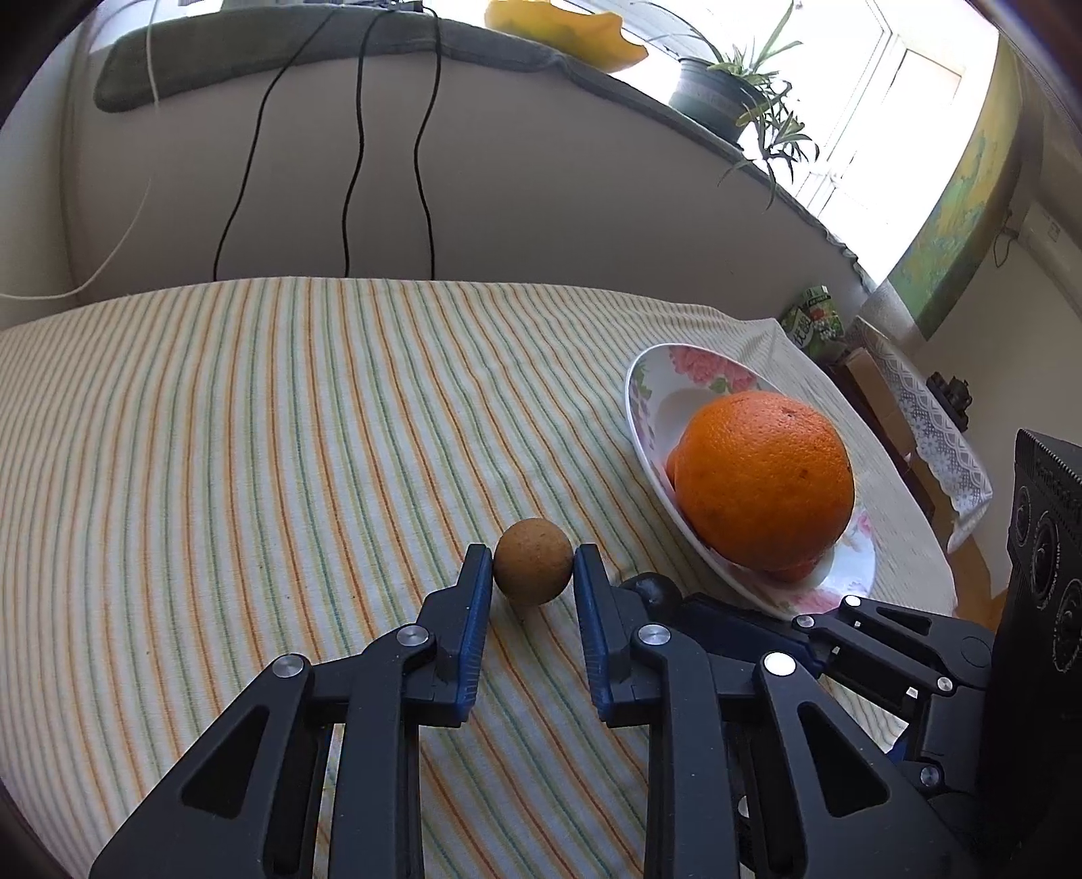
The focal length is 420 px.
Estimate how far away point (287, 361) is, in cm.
15.7
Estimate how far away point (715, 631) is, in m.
0.119
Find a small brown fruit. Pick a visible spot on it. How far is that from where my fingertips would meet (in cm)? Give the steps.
Where the fingertips would meet: at (531, 556), depth: about 13.1 cm
Small brown fruit: at (533, 562), depth: about 11.4 cm
Forward = object depth - fingertip depth = 11.4 - 13.1 = -1.7 cm
Right of the fingertips: about 0.0 cm
Down from the fingertips: about -0.3 cm
Distance = sqrt(forward^2 + right^2 + down^2) = sqrt((-1.7)^2 + 0.0^2 + (-0.3)^2) = 1.7 cm
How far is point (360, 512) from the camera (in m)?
0.130
